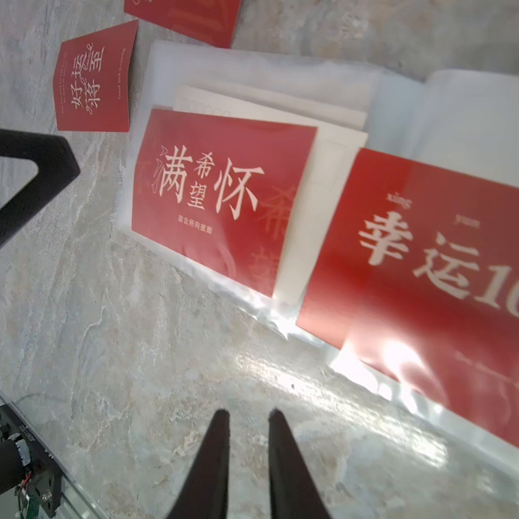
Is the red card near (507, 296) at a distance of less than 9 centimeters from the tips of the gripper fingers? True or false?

false

